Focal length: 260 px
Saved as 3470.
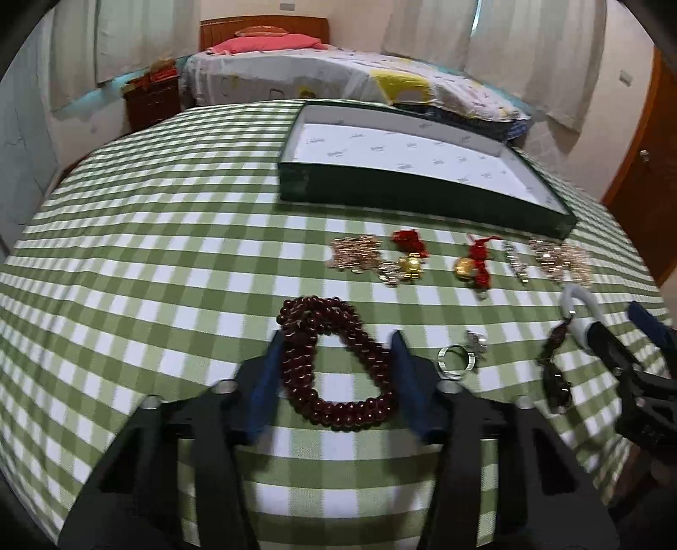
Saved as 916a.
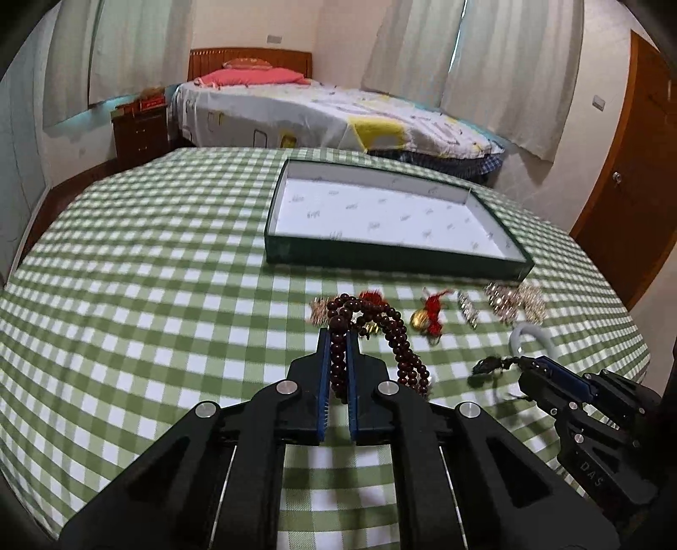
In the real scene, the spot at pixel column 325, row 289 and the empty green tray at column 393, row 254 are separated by 2.8 inches, point to point.
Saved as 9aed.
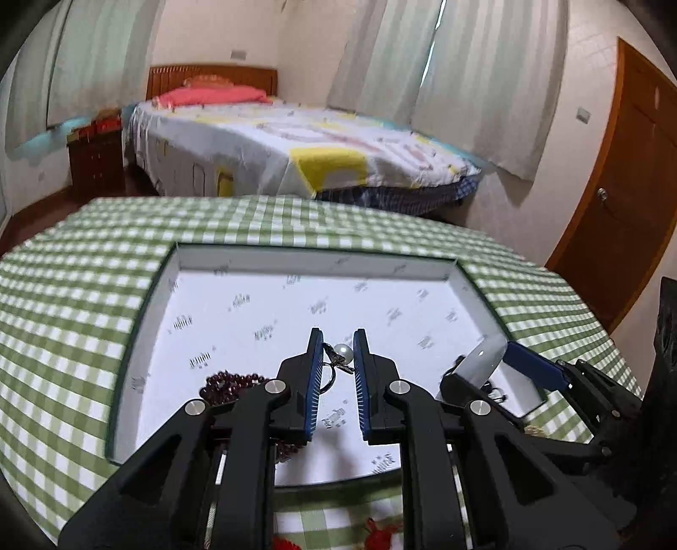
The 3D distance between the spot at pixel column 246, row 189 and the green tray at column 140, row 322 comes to 17.7 inches.
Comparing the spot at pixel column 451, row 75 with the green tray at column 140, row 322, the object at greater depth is the spot at pixel column 451, row 75.
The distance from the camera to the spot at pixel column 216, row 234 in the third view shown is 11.7 inches.
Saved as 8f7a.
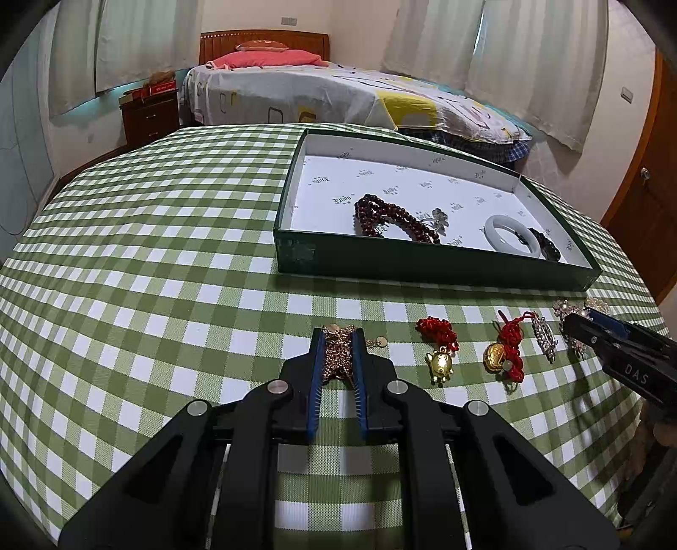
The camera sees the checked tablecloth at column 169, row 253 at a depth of 6.4 inches.
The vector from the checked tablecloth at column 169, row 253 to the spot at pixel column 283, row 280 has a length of 3.7 inches.
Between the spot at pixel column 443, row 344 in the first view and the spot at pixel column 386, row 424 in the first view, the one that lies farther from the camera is the spot at pixel column 443, row 344 in the first view.
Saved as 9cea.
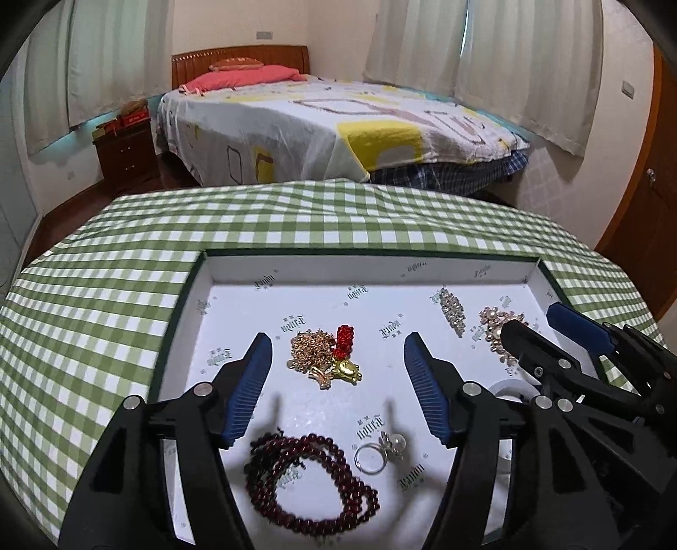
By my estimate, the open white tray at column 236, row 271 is 7.9 inches from the camera.
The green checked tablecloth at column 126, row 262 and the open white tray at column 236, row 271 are 5.9 inches apart.
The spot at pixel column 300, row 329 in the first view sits 5.1 inches from the camera.
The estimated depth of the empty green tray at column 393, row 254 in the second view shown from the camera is 9.5 inches.
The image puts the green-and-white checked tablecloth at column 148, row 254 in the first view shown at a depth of 6.0 inches.
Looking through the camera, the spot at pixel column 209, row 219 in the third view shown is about 12.5 inches away.
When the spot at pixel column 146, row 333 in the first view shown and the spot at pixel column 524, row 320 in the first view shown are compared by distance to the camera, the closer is the spot at pixel column 146, row 333 in the first view shown.
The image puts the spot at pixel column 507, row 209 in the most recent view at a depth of 16.6 inches.
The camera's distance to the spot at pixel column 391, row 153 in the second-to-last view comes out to 11.9 inches.
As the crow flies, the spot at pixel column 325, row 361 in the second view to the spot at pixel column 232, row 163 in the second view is 17.1 inches.
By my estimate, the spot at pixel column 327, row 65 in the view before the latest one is 67.5 inches from the camera.
